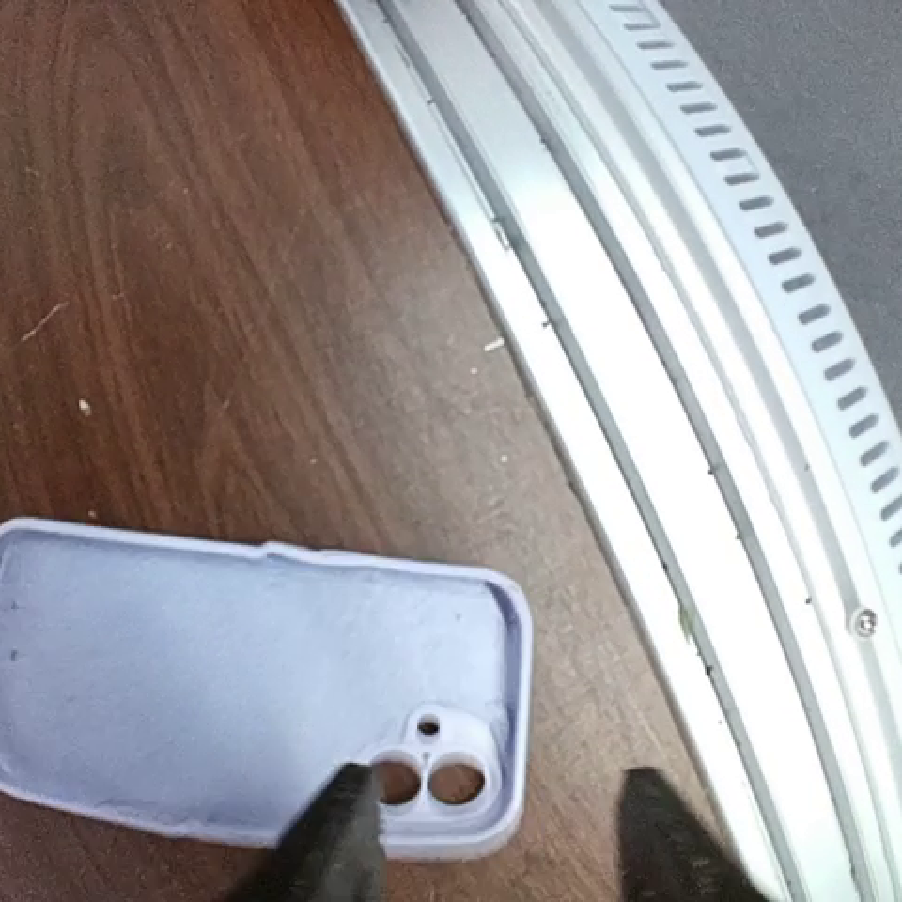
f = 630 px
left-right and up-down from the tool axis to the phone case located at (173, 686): 87 millimetres left; 27 millimetres down
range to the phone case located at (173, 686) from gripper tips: 103 millimetres
